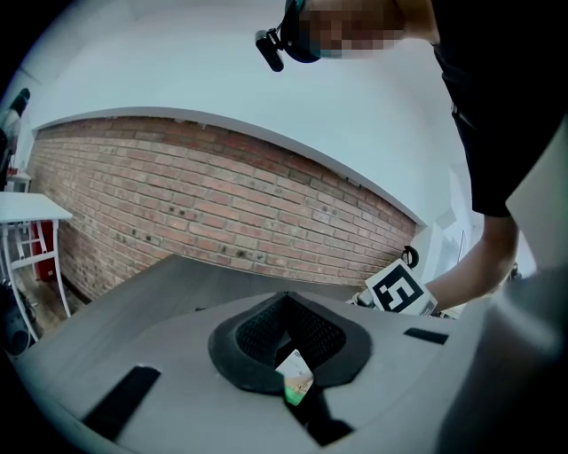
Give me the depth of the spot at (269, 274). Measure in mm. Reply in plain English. The depth is 684 millimetres.
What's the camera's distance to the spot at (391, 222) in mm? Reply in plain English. The depth is 895 millimetres.
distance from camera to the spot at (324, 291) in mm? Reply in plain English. Around 673 millimetres.
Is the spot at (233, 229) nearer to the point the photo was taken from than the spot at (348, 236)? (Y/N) Y
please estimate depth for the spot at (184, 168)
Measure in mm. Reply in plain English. It's about 524 millimetres away.
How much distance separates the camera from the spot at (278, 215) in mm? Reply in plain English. The camera is 671 millimetres from the spot at (278, 215).
